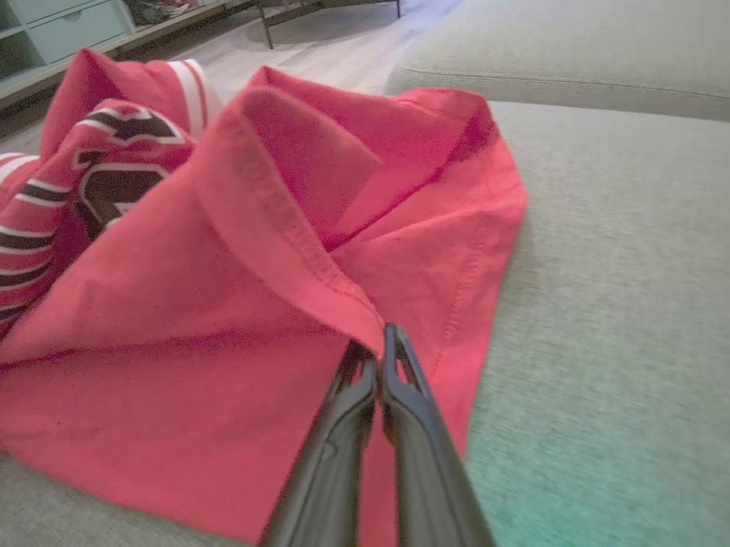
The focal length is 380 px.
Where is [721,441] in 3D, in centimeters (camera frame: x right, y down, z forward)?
(10.5, 4.9, 10.4)

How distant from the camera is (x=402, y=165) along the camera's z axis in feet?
0.567

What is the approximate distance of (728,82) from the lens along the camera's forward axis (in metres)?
0.374

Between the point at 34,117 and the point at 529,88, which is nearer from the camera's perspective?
the point at 529,88

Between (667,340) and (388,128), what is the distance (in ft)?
0.433

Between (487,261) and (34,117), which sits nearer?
(487,261)

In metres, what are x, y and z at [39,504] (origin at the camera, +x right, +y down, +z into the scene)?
(-0.112, 0.079, 0.126)

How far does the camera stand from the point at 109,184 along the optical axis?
140mm

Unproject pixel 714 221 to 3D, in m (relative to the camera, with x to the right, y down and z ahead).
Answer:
(0.162, -0.024, 0.166)

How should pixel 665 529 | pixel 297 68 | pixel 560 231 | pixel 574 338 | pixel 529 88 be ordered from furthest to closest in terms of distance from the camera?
1. pixel 297 68
2. pixel 529 88
3. pixel 560 231
4. pixel 574 338
5. pixel 665 529

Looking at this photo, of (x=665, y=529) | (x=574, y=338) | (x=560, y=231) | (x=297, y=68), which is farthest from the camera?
(x=297, y=68)

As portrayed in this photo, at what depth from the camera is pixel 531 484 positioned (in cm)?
10.5

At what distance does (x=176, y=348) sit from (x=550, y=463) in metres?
0.134

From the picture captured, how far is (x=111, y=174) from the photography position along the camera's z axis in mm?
139

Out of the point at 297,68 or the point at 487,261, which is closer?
the point at 487,261

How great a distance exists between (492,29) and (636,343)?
21.73 inches

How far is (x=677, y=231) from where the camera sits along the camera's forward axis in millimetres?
165

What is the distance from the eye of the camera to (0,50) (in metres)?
1.575

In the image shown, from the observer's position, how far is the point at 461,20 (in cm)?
58.0

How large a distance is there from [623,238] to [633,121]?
0.129 metres

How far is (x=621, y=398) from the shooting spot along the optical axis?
0.117 m

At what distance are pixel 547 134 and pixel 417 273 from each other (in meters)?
0.160

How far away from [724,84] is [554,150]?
1.090ft
